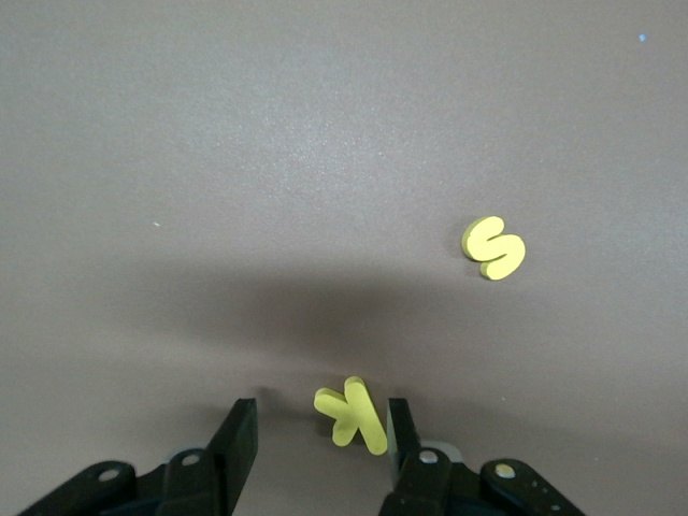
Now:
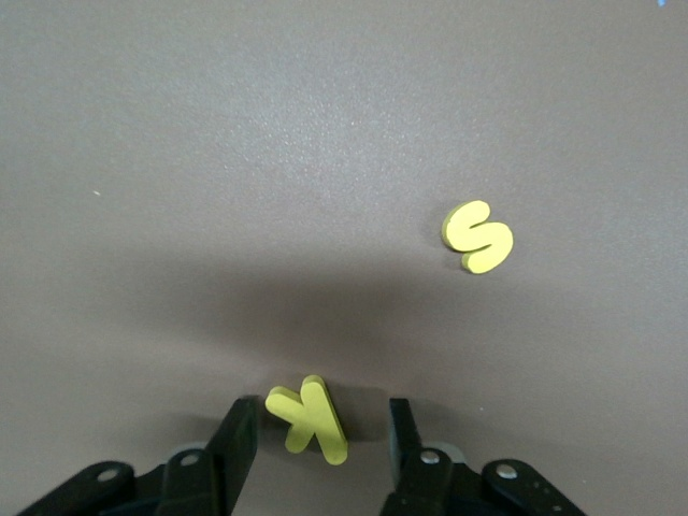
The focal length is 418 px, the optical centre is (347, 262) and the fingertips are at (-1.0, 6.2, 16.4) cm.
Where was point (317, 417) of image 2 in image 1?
[360, 414]
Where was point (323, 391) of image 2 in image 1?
[364, 390]
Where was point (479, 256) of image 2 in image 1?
[496, 264]
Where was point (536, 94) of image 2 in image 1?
[539, 118]
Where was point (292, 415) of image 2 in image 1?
[338, 412]
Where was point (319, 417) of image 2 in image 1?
[362, 413]
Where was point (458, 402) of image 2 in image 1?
[482, 394]
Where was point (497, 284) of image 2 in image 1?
[512, 288]
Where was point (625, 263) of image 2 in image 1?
[622, 264]
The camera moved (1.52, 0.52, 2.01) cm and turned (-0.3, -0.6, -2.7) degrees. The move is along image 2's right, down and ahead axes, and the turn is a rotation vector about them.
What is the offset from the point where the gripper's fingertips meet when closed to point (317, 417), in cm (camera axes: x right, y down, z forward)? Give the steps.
Same point in image 1: (360, 414)
Lens distortion: small
Corrected for the turn = (360, 414) rotated by (0.3, 0.6, 2.7) degrees = (357, 412)
Parallax in x = 357 - 317 = 40 px
Pixels from centre = 357 - 347 = 10 px
Depth = (focal length * move right - pixels from centre * move ahead) / parallax = (418 * 1.52 - 10 * 2.01) / 40 = (635.36 - 20.1) / 40 = 615.26 / 40 = 15.4 cm
Right of the camera = (x - centre x) * depth / focal length = (317 - 347) * 15.4 / 418 = -1.1 cm
Down from the camera = (y - centre y) * depth / focal length = (417 - 262) * 15.4 / 418 = 5.7 cm
Offset = (right, down, depth) - fingertips = (-1.1, 5.7, 15.4) - (-1.0, 6.2, 16.4) = (-0.1, -0.5, -1.0) cm
Would the fingertips close on that exact spot? yes
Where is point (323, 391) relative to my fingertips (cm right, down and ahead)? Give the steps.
Same point in image 1: (364, 390)
Lens distortion: small
Corrected for the turn = (364, 390) rotated by (0.3, 0.6, 2.7) degrees = (362, 388)
Parallax in x = 362 - 323 = 39 px
Pixels from centre = 362 - 347 = 15 px
Depth = (focal length * move right - pixels from centre * move ahead) / parallax = (418 * 1.52 - 15 * 2.01) / 39 = (635.36 - 30.15) / 39 = 605.21 / 39 = 15.5 cm
Right of the camera = (x - centre x) * depth / focal length = (323 - 347) * 15.5 / 418 = -0.9 cm
Down from the camera = (y - centre y) * depth / focal length = (391 - 262) * 15.5 / 418 = 4.8 cm
Offset = (right, down, depth) - fingertips = (-0.9, 4.8, 15.5) - (-1.0, 6.2, 16.4) = (0.1, -1.4, -0.9) cm
Would the fingertips close on that exact spot? maybe
